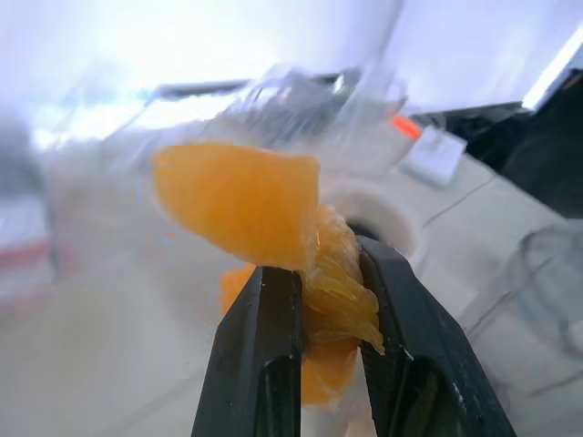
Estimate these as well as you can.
1. Compute the depth difference, point [539, 188] minus the orange segment at pixel [247, 205].
About 75.6 cm further away.
2. Can you measure the orange segment at pixel [247, 205] to point [523, 175]?
Around 96.7 cm.
3. I'd like to know which is nearer the camera: point [295, 90] or point [55, 260].
It looks like point [55, 260] is nearer.
4. What depth does the camera see point [523, 175] at?
Depth: 84.4 cm.
